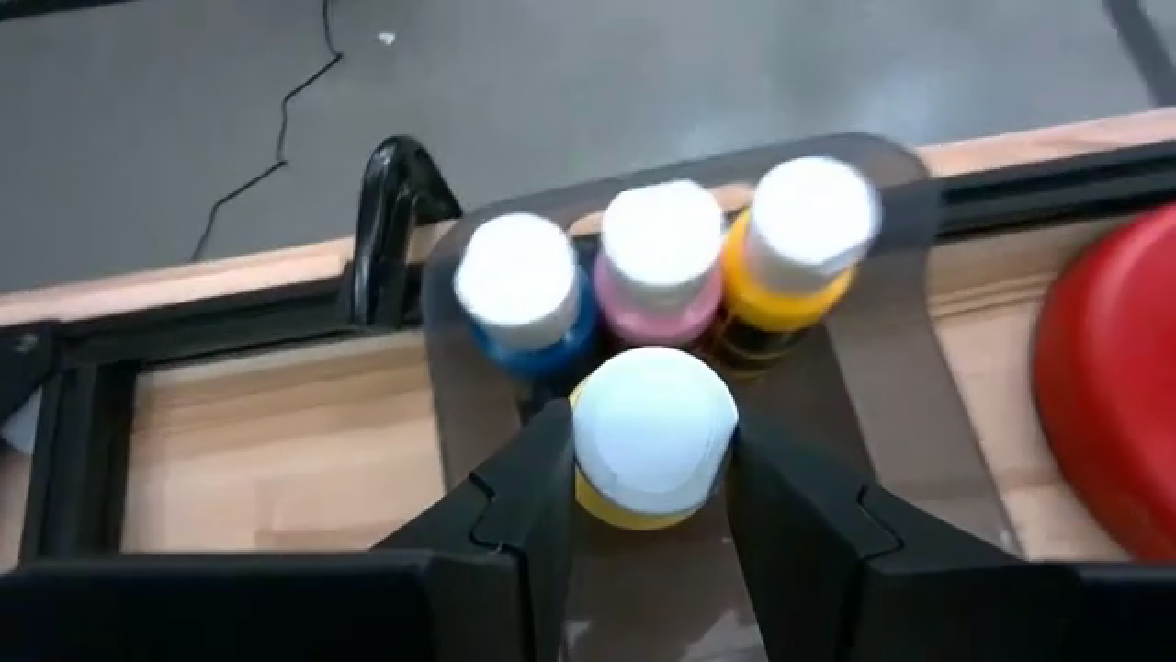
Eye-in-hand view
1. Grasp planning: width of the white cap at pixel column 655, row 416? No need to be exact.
1 inch
